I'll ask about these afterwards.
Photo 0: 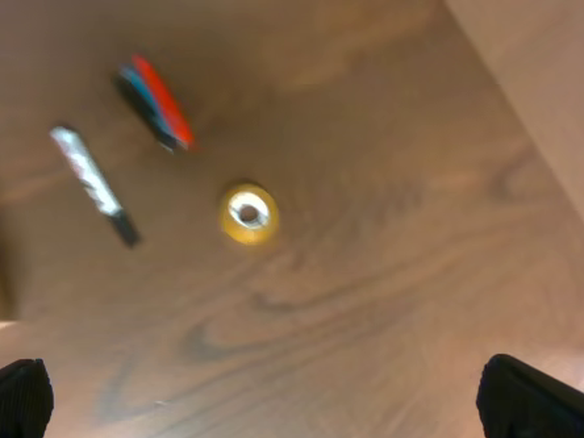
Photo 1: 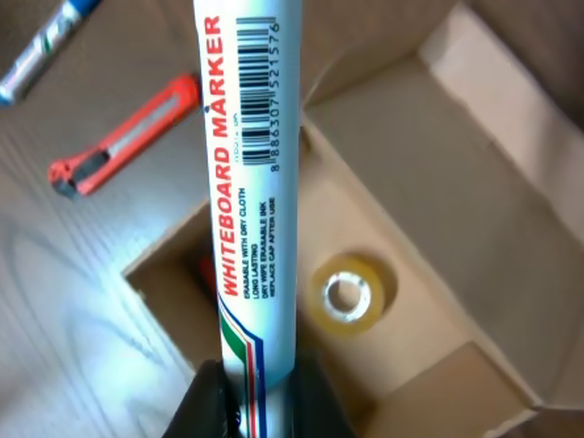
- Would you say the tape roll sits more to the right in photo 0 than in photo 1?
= no
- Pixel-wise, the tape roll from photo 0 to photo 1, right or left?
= right
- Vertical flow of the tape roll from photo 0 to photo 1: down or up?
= down
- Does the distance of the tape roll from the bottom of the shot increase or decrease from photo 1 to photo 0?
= increase
